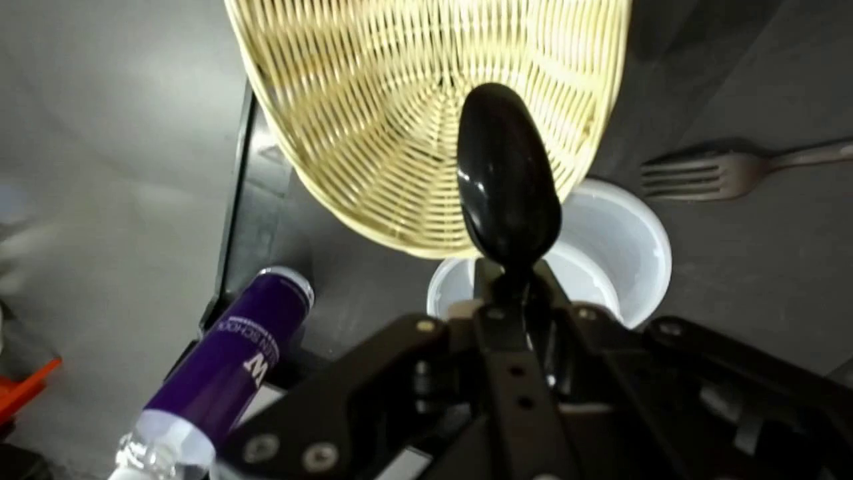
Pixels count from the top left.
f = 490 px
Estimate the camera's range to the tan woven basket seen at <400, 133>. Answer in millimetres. Maybe 278 millimetres.
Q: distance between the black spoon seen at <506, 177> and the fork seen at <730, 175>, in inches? Around 6.6 inches.
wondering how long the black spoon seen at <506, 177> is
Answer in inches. It comes to about 2.4 inches.
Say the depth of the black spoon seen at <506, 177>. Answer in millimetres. The black spoon seen at <506, 177> sits about 147 millimetres away.
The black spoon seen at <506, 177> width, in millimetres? My estimate is 29 millimetres.
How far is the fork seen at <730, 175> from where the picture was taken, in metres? I'd estimate 0.250 metres.
